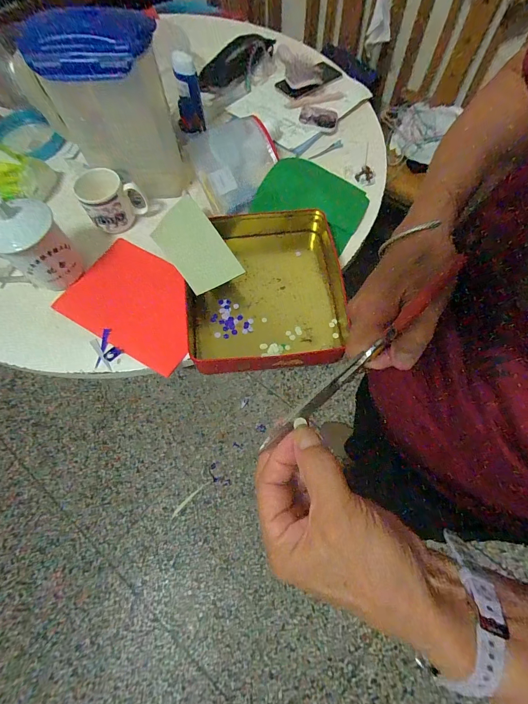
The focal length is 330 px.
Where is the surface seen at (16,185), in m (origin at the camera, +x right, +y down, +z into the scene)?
(-0.449, -0.302, 0.590)

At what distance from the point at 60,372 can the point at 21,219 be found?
226mm

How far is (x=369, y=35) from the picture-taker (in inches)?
39.71

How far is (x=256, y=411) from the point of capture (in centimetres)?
119.0

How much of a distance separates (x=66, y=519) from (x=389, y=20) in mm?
1865

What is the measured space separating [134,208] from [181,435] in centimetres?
79.7

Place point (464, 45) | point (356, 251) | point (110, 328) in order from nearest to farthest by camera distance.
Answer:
1. point (110, 328)
2. point (356, 251)
3. point (464, 45)

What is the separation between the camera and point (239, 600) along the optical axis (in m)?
0.961

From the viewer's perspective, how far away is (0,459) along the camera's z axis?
1112 millimetres

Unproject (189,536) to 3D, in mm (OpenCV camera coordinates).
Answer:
(-235, 583, 1027)

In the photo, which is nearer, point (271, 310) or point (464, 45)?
point (271, 310)

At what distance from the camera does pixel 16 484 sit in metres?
1.081

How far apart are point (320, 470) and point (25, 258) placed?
52.1 cm

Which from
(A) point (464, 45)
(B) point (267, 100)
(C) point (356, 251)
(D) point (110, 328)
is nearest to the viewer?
(D) point (110, 328)

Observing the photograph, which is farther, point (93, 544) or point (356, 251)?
point (93, 544)

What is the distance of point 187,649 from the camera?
0.908 metres

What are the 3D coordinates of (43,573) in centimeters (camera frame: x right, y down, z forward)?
(-66.7, 67.1, 98.5)

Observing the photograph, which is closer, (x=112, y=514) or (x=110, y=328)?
(x=110, y=328)

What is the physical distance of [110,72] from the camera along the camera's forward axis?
45.4cm

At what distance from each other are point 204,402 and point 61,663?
80.9cm

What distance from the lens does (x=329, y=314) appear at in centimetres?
54.2

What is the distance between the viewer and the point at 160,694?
869 millimetres

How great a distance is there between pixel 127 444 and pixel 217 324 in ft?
2.706
